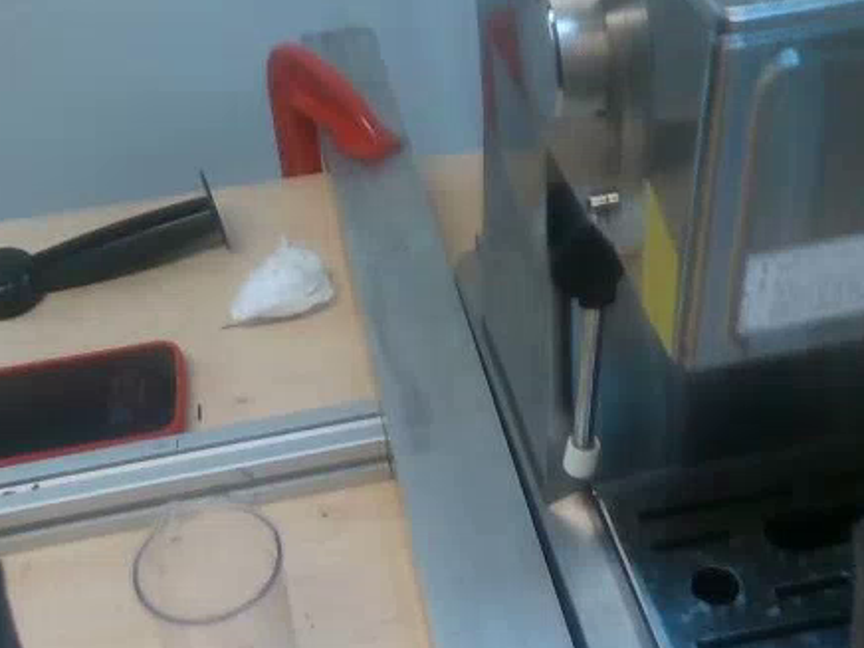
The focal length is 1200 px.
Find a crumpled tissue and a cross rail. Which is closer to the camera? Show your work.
Crumpled tissue: at (282, 286), depth ≈ 68.4 cm
Cross rail: at (143, 468), depth ≈ 57.6 cm
Depths: 57.6 < 68.4
Answer: cross rail
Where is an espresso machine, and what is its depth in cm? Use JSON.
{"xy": [736, 234], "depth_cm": 29.6}
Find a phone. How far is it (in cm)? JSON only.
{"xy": [38, 409], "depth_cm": 63.2}
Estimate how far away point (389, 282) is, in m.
0.63
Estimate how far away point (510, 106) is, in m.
0.46
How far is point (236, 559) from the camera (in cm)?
44.1
